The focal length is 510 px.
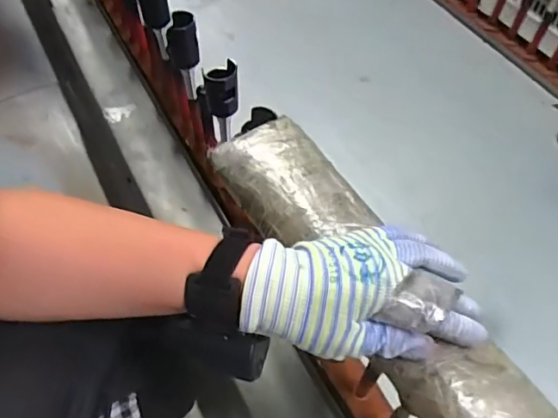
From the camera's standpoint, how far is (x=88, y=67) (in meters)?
1.023

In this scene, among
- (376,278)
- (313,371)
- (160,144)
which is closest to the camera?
(376,278)

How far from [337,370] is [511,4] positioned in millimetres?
972

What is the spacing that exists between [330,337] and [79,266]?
0.577 feet

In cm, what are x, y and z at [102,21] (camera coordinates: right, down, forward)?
(-38.2, -40.7, 111.3)

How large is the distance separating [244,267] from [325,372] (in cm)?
35.7

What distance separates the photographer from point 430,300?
326 mm

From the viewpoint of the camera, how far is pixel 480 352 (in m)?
0.348

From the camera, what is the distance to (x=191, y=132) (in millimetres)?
869

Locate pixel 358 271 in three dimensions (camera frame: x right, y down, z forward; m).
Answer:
(0.050, 0.039, 0.323)

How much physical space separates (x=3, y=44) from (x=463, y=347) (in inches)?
56.85

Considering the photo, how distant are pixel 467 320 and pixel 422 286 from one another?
1.64 inches

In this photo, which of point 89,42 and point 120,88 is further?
point 89,42

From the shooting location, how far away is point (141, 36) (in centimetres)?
101.9

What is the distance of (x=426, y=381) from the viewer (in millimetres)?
337

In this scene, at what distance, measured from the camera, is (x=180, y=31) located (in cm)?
68.4

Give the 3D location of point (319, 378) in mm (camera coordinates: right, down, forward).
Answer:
(49, 209, 630)

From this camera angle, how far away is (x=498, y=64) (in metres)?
1.027

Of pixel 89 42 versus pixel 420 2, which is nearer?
pixel 89 42

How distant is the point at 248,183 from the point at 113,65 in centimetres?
70.8

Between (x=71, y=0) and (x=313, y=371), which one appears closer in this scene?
(x=313, y=371)

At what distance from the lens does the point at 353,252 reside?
34.1 centimetres

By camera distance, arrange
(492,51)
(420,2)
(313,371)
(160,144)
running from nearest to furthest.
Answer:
(313,371)
(160,144)
(492,51)
(420,2)
